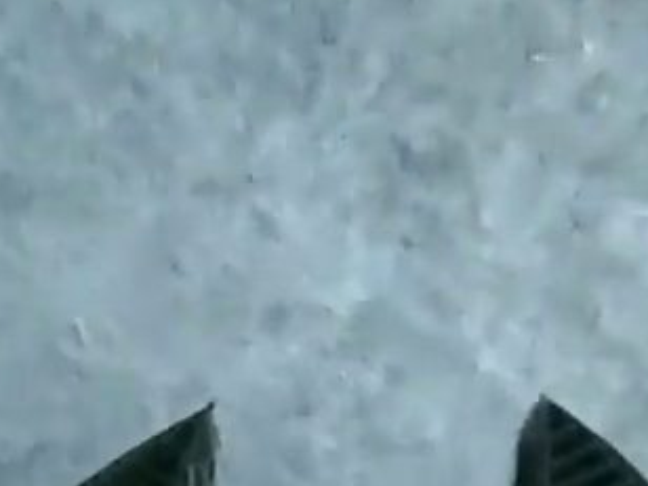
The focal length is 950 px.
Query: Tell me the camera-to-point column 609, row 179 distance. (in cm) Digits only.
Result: 14.3
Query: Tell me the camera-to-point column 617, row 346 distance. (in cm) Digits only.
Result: 15.1
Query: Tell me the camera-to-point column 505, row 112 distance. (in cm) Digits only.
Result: 14.0
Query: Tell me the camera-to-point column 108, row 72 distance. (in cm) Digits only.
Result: 13.7
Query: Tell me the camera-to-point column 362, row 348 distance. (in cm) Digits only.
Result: 15.0
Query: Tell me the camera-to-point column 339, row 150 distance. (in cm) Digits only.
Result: 14.1
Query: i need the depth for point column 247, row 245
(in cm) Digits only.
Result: 14.4
